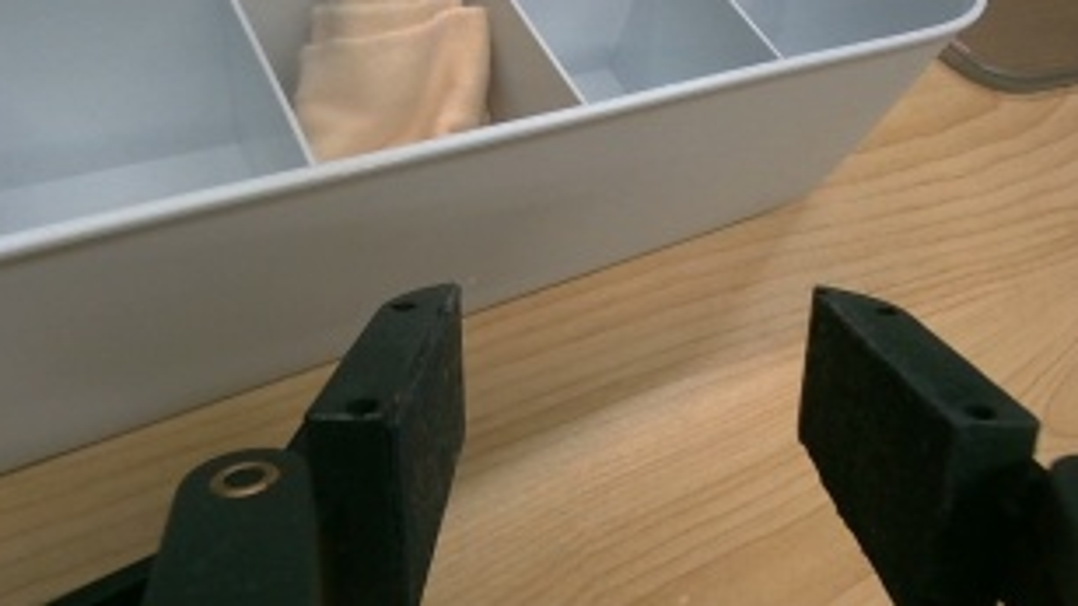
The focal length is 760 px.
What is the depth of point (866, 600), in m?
0.186
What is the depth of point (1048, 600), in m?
0.064
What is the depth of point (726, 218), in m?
0.227
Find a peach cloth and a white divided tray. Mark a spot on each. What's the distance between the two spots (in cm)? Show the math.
Peach cloth: pixel (397, 54), depth ≈ 17.2 cm
White divided tray: pixel (663, 180), depth ≈ 17.9 cm
Offset in the image plane ≈ 6.7 cm
Depth offset = 17.9 - 17.2 = 0.7 cm
Distance = sqrt(offset in the image plane^2 + depth offset^2) = sqrt(6.7^2 + 0.7^2) = 6.7 cm
